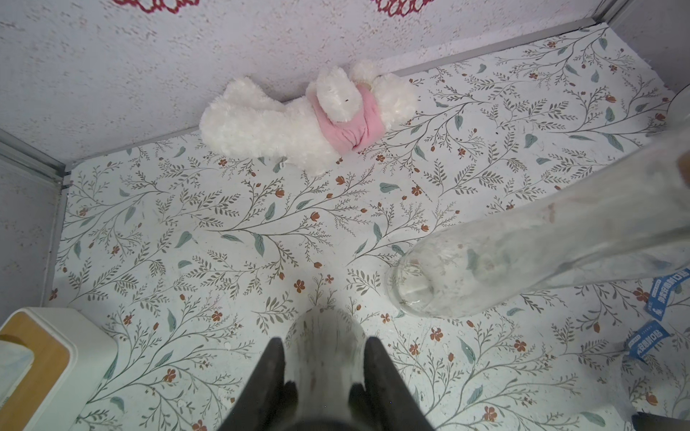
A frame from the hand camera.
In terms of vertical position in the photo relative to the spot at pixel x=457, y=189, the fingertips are further down.
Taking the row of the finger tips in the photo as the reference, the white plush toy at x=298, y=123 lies above it.
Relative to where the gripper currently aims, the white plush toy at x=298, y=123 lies 0.04m to the left and 0.04m up.
